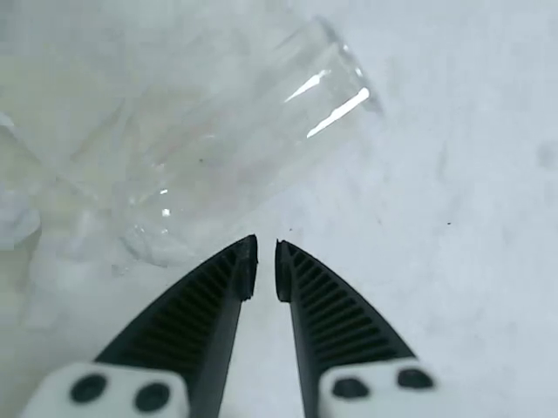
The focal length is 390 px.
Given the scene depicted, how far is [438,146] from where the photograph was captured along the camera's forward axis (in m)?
0.15

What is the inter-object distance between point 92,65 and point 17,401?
0.16m

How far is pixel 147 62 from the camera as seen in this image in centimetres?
14.5

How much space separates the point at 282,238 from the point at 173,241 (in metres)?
0.05

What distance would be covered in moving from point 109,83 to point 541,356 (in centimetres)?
21.9

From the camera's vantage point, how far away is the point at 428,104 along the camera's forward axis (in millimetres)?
148

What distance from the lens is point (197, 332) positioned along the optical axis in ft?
0.31

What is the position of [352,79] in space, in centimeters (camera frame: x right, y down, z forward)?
(2.4, -4.8, 14.6)

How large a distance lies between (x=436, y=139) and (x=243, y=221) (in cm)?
8.3

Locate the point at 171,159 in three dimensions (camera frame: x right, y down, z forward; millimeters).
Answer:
(-46, -20, 155)

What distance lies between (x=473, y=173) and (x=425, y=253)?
0.125 feet

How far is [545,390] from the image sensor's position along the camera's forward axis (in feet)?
0.61

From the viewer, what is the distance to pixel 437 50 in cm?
14.3

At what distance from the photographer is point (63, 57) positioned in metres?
0.14

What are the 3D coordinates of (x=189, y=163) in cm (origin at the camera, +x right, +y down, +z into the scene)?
(-3.9, -1.8, 15.6)

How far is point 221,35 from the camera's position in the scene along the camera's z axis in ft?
0.47

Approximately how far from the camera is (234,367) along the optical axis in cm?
18.5

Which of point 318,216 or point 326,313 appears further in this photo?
point 318,216

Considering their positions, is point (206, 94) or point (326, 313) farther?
point (206, 94)

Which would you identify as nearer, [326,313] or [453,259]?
[326,313]
